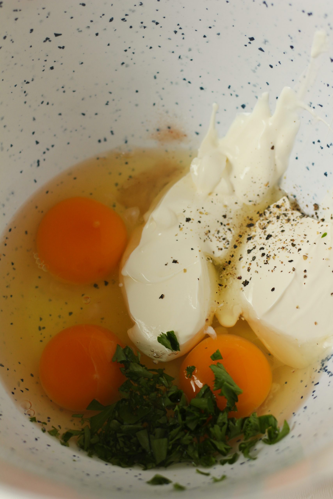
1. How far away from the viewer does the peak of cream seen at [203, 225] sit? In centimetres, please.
22.7
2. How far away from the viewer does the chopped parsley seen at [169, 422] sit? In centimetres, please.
18.6
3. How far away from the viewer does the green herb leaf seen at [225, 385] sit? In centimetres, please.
18.4
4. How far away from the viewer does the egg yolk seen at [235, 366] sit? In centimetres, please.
19.8
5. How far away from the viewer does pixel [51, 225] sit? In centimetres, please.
22.7
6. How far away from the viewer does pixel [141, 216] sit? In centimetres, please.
24.9
